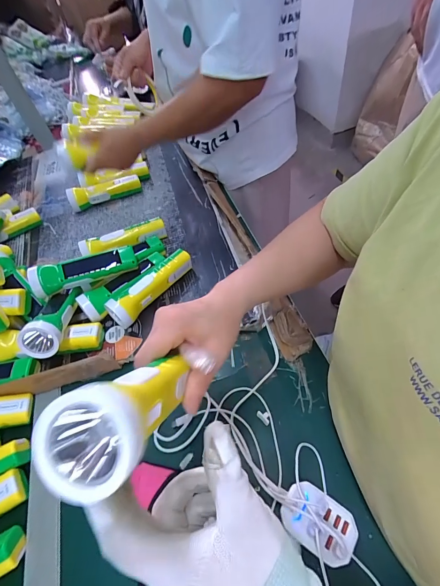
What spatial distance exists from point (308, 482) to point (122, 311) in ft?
1.13

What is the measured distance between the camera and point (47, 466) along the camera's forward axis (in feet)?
0.49

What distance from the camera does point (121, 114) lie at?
2.874ft

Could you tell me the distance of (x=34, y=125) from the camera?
875mm

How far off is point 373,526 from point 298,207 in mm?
1638

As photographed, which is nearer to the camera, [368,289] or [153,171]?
[368,289]

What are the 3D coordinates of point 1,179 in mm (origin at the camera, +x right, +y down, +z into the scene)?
(-618, -321, 854)

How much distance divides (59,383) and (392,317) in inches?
17.84

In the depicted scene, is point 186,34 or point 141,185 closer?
point 186,34

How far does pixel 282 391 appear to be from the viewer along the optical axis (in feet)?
1.40

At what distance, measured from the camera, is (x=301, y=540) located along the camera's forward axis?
0.31m

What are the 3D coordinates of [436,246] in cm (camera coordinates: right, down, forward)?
(15.5, -3.4, 21.7)

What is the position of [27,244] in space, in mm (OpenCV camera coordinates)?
(-428, -109, 674)

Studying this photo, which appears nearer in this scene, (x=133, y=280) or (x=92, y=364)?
(x=92, y=364)

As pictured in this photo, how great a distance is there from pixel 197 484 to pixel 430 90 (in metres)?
0.84

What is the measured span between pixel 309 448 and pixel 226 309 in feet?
0.66

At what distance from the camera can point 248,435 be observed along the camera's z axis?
391 mm

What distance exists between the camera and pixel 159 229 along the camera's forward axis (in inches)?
23.90

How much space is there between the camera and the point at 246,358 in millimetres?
462

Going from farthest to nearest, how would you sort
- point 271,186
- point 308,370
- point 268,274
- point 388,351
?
1. point 271,186
2. point 308,370
3. point 268,274
4. point 388,351

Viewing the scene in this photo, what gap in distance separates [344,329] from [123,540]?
0.24 m

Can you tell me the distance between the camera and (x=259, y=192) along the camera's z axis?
71.4 cm

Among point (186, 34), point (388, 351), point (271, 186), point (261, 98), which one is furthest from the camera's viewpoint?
point (271, 186)
